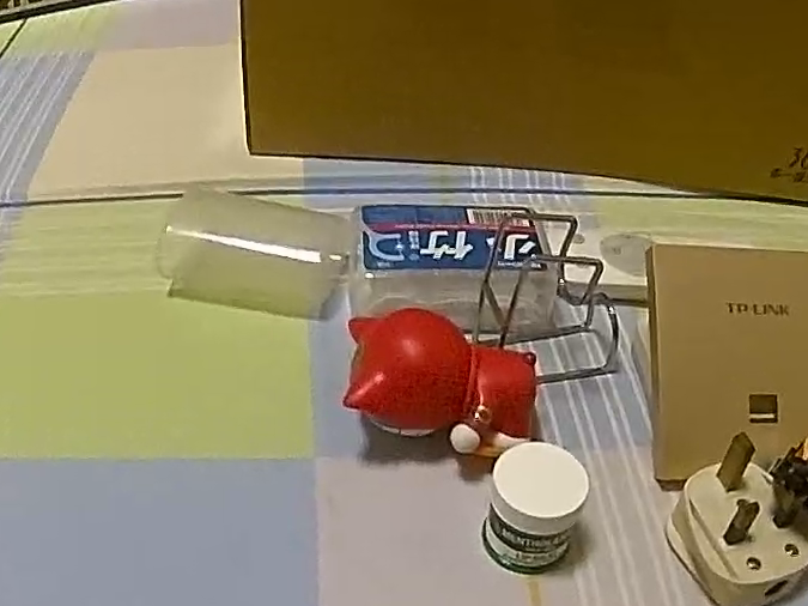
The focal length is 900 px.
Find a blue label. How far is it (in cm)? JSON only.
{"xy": [431, 236], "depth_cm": 36.4}
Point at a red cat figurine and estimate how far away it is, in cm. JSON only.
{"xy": [418, 377], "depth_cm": 29.9}
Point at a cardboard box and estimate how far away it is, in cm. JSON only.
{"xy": [451, 4], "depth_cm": 38.1}
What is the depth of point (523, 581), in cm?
28.8
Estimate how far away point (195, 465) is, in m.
0.31
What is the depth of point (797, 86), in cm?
40.0
